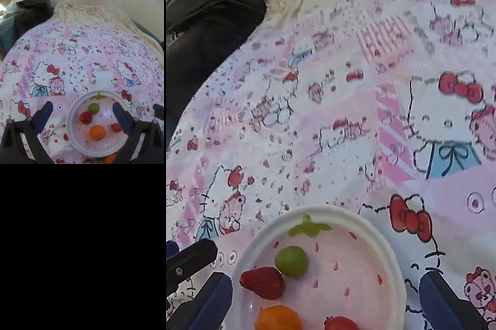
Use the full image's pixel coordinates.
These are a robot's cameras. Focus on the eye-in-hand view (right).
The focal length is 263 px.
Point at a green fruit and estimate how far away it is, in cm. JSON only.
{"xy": [291, 260], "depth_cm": 25.7}
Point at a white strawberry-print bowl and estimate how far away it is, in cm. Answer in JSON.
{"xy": [396, 273], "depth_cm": 19.3}
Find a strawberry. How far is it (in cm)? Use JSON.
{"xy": [262, 282], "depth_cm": 25.1}
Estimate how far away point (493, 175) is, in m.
0.182
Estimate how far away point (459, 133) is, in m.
0.214
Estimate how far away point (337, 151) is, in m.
0.296
